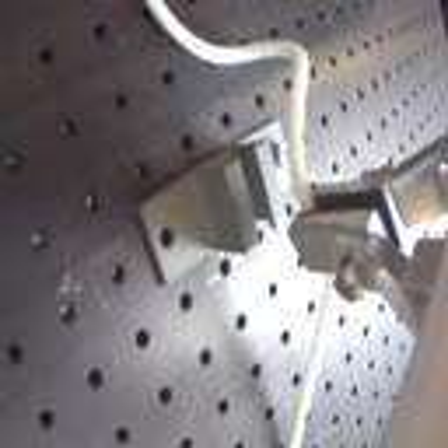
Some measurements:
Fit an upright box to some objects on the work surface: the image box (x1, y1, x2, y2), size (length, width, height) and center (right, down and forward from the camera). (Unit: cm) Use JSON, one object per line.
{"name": "gray metal bracket", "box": [140, 122, 287, 284], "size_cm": [8.3, 2.9, 2.8], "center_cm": [0.7, -1.0, 16.3]}

